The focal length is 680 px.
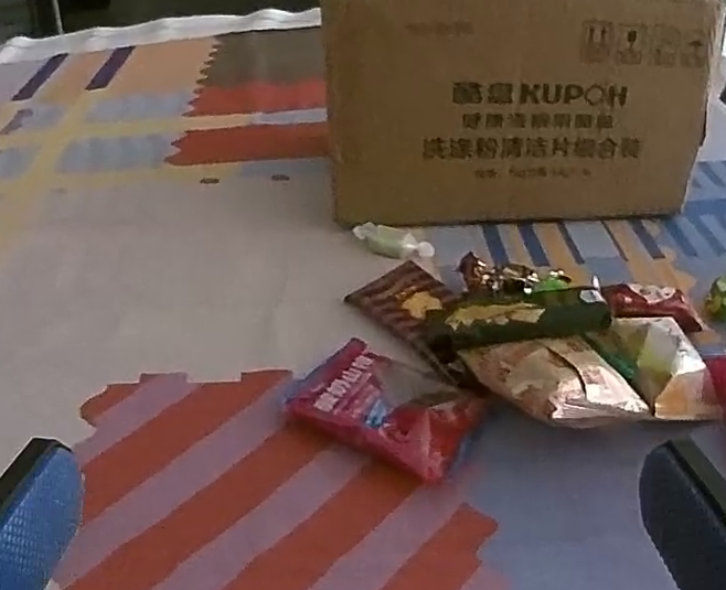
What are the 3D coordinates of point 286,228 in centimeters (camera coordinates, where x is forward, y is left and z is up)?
(41.2, 4.7, 4.0)

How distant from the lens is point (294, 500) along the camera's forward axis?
0.264 m

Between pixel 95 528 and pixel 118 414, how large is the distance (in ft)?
0.207

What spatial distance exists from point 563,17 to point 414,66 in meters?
0.084

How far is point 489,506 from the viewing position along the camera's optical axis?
259 millimetres

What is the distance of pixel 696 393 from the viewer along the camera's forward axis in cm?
27.8

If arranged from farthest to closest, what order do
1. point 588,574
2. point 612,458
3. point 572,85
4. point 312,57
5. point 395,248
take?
point 312,57
point 395,248
point 572,85
point 612,458
point 588,574

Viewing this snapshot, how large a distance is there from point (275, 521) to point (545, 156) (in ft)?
0.821

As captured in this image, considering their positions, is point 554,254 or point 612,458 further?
point 554,254

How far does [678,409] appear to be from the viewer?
272 mm

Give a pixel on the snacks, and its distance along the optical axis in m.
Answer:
(567, 355), 0.268 m

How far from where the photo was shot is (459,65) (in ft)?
1.113

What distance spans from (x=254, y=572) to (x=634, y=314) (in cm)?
21.9

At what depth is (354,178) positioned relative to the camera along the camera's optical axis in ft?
1.253

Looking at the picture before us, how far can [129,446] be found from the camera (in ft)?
0.933

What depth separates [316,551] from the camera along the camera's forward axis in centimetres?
24.5

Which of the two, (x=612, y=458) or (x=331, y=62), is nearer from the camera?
(x=612, y=458)

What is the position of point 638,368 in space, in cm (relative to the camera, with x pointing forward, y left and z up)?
(28.5, -12.3, -3.4)
